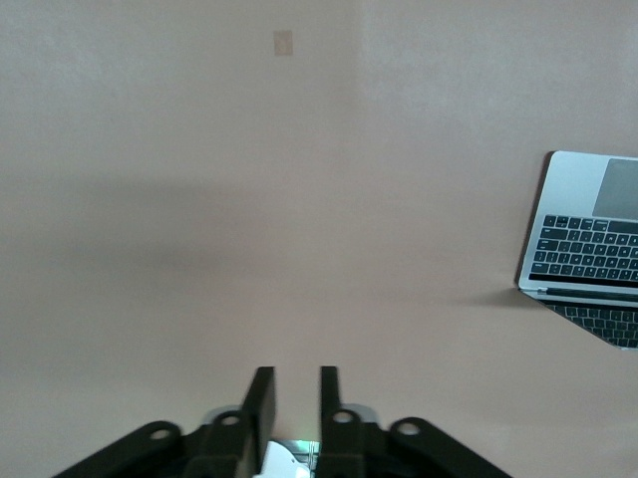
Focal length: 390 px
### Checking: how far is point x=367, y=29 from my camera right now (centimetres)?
Close to 48.7cm.

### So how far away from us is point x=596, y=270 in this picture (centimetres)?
Roughly 58.7cm.

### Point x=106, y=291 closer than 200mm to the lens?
No

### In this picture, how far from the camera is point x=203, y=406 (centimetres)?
Roughly 65.8cm from the viewpoint.

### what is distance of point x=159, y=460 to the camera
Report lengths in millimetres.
103mm or so.

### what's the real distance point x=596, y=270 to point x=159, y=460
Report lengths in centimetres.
Best guess: 67.1cm.

